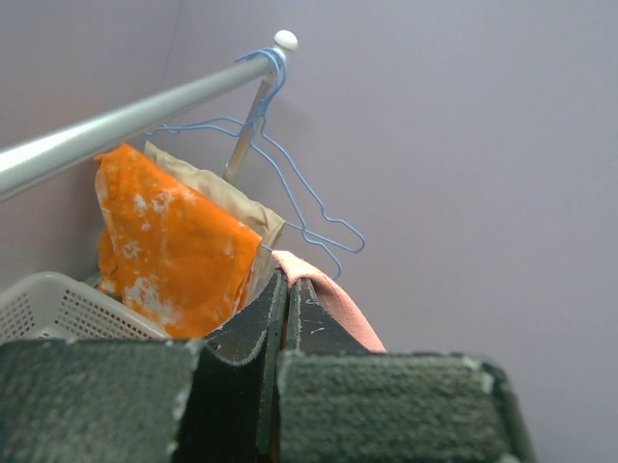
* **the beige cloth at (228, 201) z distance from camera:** 57 cm
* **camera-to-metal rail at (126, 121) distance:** 23 cm
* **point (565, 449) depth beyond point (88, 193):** 19 cm
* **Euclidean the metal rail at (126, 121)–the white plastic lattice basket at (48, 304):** 54 cm
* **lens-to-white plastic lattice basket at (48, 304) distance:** 62 cm
